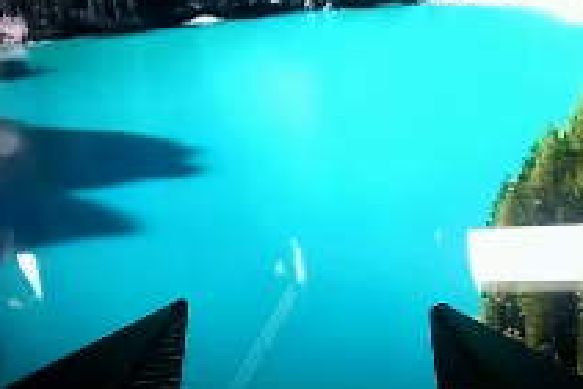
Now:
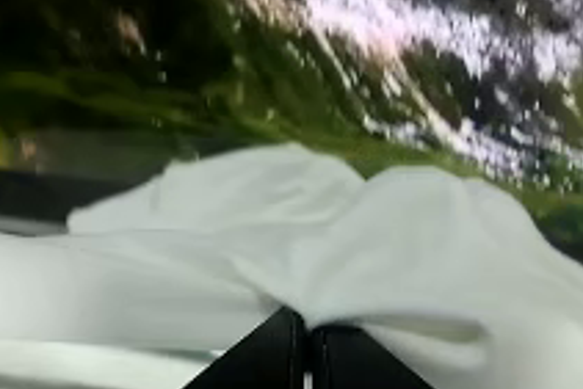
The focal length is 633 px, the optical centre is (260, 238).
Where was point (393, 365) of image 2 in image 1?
on the gripper
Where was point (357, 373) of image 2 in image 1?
on the gripper
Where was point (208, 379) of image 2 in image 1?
on the gripper
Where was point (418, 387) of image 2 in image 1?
on the gripper
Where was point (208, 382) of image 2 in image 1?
on the gripper
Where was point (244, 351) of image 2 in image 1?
on the gripper
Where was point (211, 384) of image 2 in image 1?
on the gripper
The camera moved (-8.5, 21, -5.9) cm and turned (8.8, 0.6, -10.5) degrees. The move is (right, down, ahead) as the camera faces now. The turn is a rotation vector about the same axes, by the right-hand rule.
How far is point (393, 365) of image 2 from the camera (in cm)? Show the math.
In image 1: it moves with the camera, so can't triangulate
Depth by eye ≈ 13.1 cm
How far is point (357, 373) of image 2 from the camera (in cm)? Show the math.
In image 1: it moves with the camera, so can't triangulate
Depth by eye ≈ 12.8 cm
